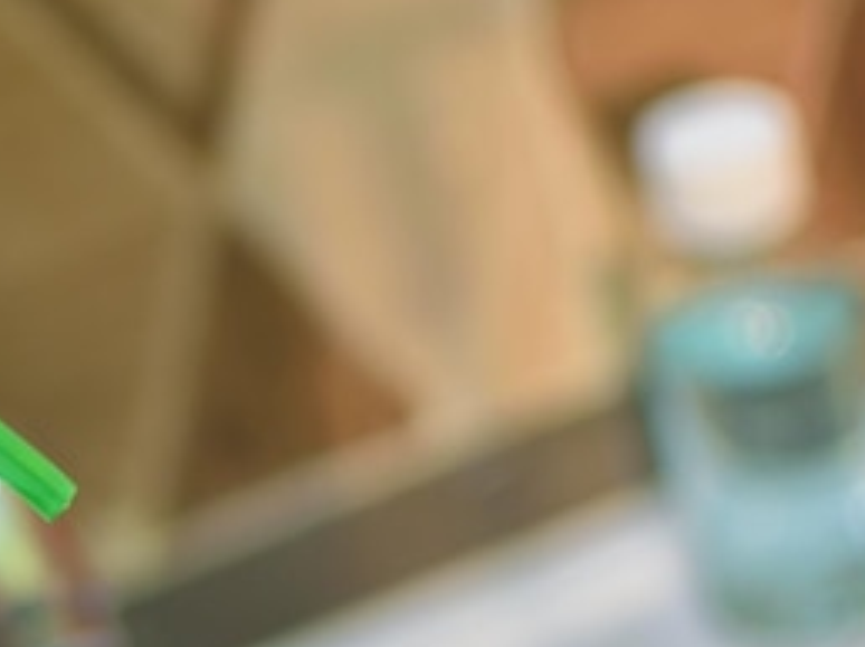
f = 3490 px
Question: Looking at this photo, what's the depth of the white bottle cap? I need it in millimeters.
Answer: 700 millimetres.

